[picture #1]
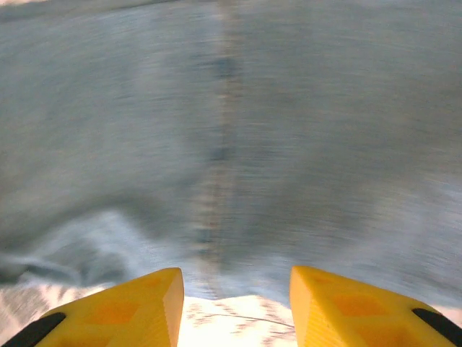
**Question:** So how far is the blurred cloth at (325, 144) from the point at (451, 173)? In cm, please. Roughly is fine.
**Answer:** 7 centimeters

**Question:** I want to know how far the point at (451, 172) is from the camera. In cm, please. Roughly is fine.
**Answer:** 16 centimeters

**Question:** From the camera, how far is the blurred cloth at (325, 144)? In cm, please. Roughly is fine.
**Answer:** 19 centimeters

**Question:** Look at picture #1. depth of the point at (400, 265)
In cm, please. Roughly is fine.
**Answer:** 18 centimeters

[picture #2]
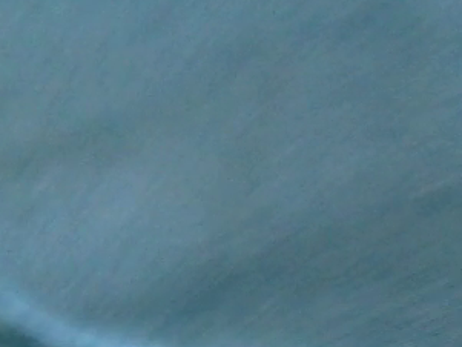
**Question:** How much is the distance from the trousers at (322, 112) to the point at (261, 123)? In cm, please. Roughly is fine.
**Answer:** 3 centimeters

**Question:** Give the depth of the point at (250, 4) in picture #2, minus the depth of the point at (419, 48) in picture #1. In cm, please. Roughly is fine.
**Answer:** 10 centimeters

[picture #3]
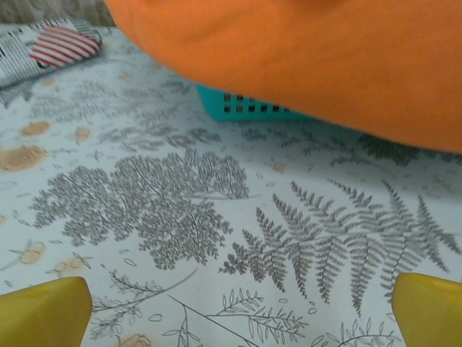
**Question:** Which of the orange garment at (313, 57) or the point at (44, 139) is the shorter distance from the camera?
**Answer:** The orange garment at (313, 57)

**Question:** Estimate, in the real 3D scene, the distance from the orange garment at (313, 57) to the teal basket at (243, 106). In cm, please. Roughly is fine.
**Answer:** 11 centimeters

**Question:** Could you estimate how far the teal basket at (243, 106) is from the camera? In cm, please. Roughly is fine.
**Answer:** 26 centimeters

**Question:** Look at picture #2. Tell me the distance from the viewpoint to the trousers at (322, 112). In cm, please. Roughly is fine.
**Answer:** 24 centimeters

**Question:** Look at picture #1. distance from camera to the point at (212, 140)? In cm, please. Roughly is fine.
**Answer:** 21 centimeters

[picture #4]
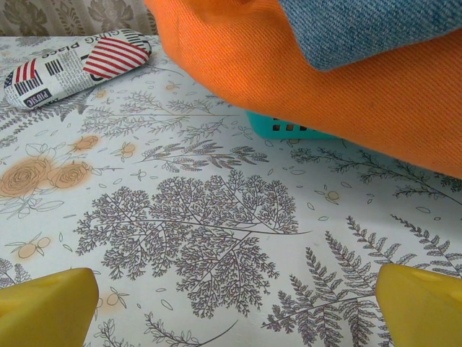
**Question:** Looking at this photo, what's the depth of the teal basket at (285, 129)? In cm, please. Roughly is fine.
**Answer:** 23 centimeters

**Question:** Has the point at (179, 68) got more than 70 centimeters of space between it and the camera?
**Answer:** Nope

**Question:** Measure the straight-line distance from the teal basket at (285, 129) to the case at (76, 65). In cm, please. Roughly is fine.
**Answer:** 24 centimeters

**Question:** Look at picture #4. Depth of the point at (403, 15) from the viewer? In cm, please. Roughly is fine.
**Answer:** 8 centimeters

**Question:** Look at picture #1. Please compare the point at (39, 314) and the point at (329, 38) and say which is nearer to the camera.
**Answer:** The point at (329, 38)

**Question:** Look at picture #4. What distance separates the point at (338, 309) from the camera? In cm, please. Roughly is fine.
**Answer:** 15 centimeters

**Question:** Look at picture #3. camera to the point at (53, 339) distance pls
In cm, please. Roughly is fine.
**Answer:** 8 centimeters

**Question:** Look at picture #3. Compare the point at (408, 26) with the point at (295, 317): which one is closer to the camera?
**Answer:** The point at (408, 26)

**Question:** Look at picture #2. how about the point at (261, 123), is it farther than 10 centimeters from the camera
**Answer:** Yep

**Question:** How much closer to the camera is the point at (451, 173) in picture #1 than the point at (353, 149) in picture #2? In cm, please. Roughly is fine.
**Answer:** 7 centimeters

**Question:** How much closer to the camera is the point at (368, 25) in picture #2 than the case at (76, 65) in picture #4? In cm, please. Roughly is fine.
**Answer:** 7 centimeters

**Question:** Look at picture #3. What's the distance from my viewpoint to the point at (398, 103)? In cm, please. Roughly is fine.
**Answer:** 16 centimeters

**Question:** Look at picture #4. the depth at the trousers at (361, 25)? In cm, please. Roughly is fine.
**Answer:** 8 centimeters

